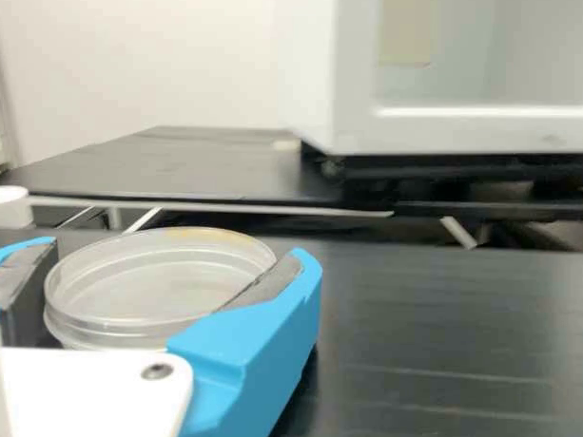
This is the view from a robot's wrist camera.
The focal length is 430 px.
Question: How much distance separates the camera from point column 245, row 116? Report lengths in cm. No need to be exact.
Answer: 92 centimetres

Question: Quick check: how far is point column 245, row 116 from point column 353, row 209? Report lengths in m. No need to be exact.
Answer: 0.60 metres

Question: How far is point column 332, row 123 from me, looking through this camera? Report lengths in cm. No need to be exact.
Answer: 35 centimetres

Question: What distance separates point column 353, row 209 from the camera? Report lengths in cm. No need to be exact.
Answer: 38 centimetres

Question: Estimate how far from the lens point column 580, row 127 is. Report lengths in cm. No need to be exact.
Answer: 37 centimetres

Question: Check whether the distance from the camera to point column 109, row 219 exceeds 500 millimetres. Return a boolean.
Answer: false

